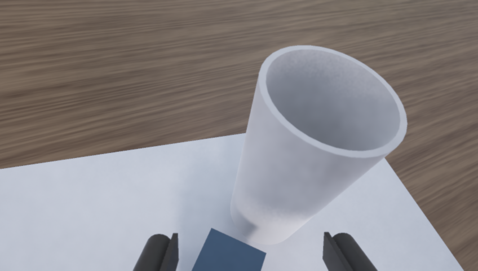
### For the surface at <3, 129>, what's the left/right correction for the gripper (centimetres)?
The TCP must translate sideways to align with the surface at <3, 129>, by 16 centimetres left.

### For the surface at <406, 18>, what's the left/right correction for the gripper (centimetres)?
The TCP must translate sideways to align with the surface at <406, 18>, by 23 centimetres right.

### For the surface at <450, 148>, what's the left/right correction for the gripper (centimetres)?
The TCP must translate sideways to align with the surface at <450, 148>, by 19 centimetres right.

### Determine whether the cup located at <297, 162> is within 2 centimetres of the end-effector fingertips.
no

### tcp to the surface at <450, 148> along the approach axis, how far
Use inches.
Ignoring sideways offset, the surface at <450, 148> is ahead of the fingertips along the approach axis by 6 inches.

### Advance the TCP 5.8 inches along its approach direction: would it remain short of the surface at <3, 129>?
no

